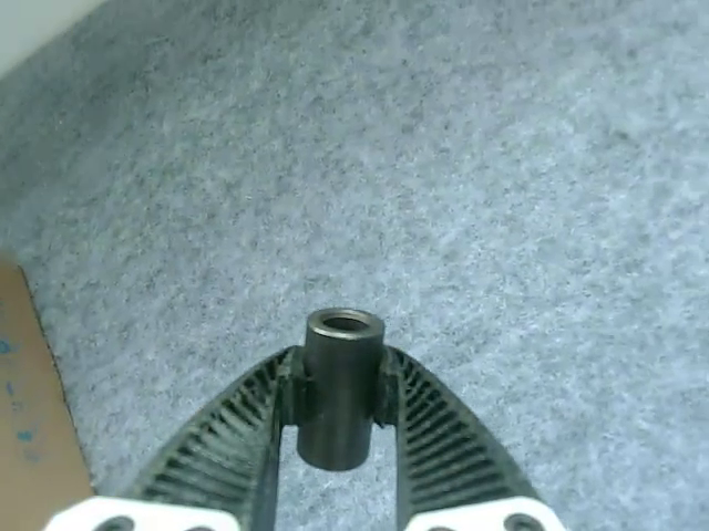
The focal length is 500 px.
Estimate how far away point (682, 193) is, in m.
0.184
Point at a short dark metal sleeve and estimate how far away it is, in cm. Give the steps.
Position in the image: (343, 351)
Opposite edges: (326, 469), (349, 308)
Size in the image = √((349 - 326)² + (469 - 308)²) = 163 px
Real size ≈ 3.9 cm
Depth = focal length · real size / size in the image = 500 · 3.9 / 163 = 12.0 cm
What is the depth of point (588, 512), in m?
0.163
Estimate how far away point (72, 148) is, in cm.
28.7
